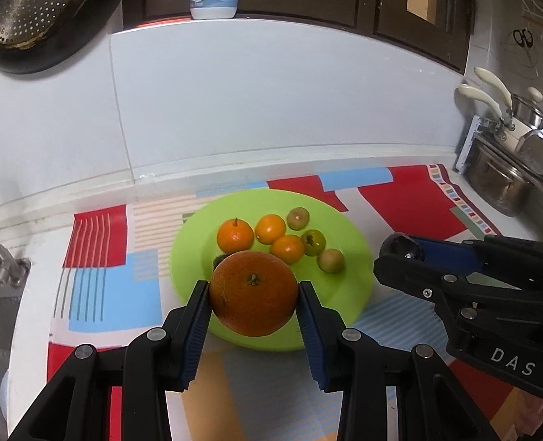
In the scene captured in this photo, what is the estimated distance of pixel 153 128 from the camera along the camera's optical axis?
276mm

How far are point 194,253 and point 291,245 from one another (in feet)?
0.336

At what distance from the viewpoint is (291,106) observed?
1.059 ft

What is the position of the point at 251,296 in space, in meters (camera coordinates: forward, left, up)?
(0.097, 0.008, -0.030)

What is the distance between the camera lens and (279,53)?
266 millimetres

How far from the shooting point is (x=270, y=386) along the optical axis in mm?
174

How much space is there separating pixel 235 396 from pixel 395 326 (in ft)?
0.554

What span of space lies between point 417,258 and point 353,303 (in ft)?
0.347

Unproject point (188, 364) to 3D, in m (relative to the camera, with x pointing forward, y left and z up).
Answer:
(0.068, 0.026, -0.046)

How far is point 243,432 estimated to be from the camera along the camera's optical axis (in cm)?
14.2

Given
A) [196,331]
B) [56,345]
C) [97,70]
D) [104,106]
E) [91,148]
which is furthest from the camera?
[91,148]

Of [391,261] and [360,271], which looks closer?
[391,261]

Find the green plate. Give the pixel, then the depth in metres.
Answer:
[355, 277], 0.248 metres

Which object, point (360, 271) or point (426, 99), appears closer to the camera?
point (360, 271)

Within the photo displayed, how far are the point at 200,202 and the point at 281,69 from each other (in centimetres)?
20.6

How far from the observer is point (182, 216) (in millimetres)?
311

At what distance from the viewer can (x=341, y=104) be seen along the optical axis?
0.343 metres

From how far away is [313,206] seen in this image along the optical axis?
32.8 centimetres
